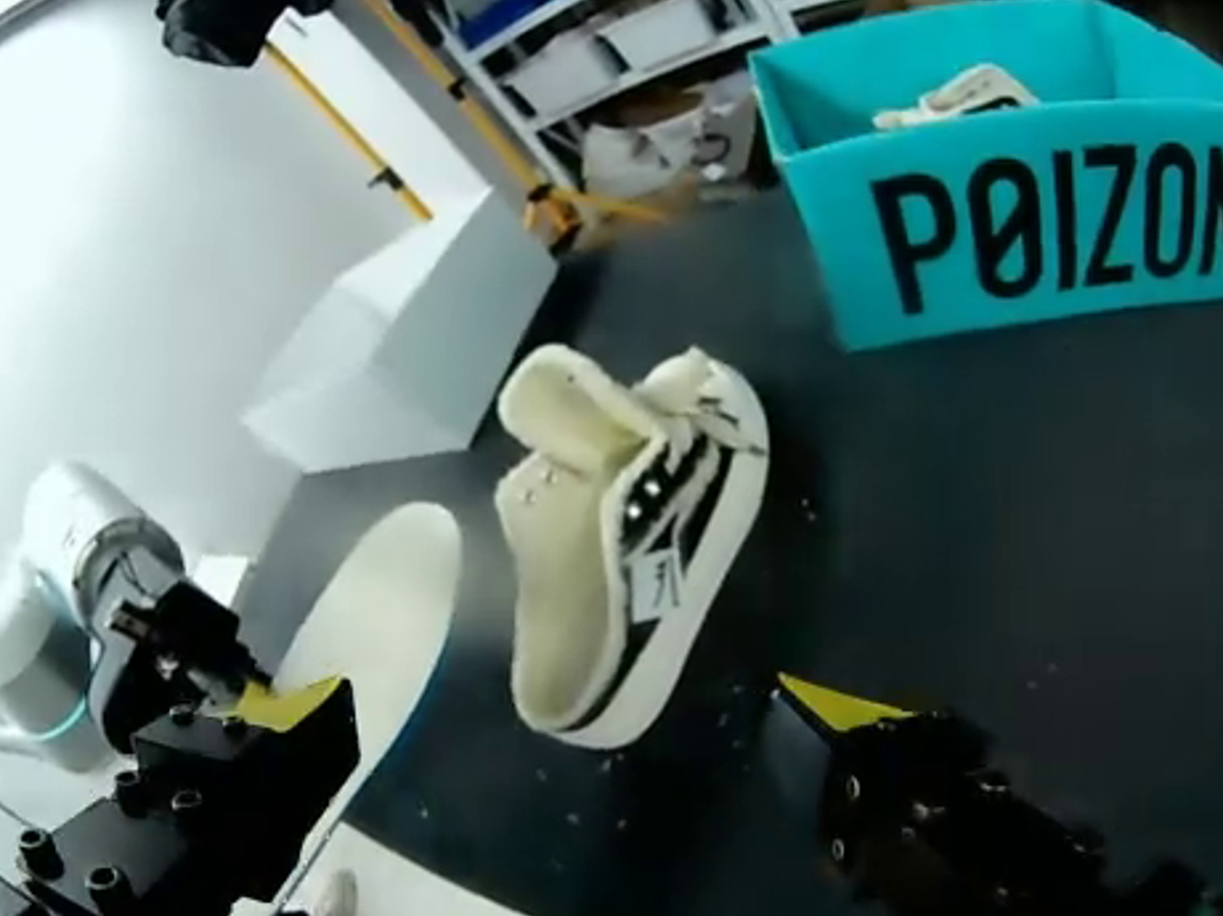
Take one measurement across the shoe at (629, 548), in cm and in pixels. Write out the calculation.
Real span ~ 13.2 cm
Edge pixels: (509, 546), (737, 551)
Apparent span = sqrt((737 - 509)**2 + (551 - 546)**2) = 228 px
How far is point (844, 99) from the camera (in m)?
0.396
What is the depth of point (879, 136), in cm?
21.6
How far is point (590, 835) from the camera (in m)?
0.272
